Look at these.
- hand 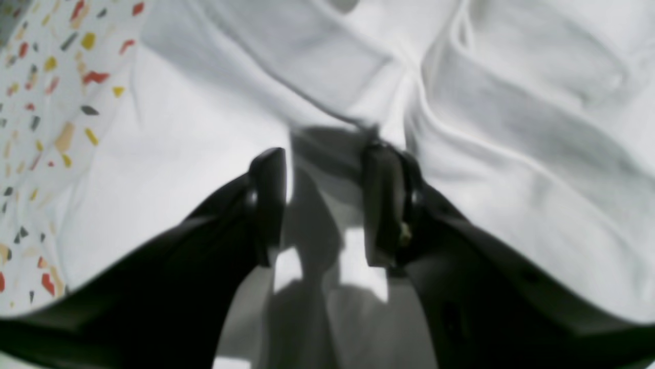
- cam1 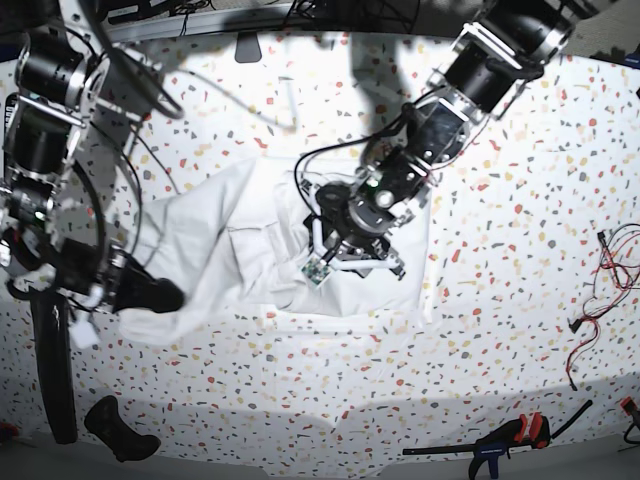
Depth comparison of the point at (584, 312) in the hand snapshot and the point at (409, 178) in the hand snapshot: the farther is the point at (409, 178) in the hand snapshot.
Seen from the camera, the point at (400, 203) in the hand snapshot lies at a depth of 82 mm.
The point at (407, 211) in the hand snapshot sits 81 mm from the camera.
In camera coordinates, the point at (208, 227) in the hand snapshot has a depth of 72 mm.
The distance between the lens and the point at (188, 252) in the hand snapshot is 64 mm.
